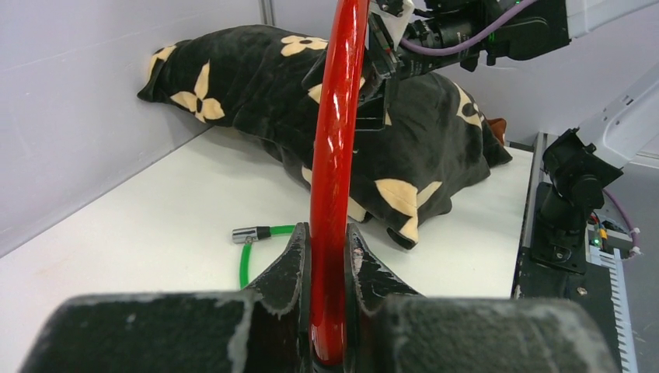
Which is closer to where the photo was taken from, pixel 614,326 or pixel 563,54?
pixel 614,326
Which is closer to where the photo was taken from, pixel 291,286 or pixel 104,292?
pixel 291,286
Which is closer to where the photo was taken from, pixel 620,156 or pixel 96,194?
pixel 620,156
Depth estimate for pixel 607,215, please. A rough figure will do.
about 55 cm
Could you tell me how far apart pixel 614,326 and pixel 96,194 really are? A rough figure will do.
about 85 cm
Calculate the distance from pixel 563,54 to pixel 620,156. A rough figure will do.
about 34 cm
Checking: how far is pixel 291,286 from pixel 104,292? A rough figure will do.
about 51 cm
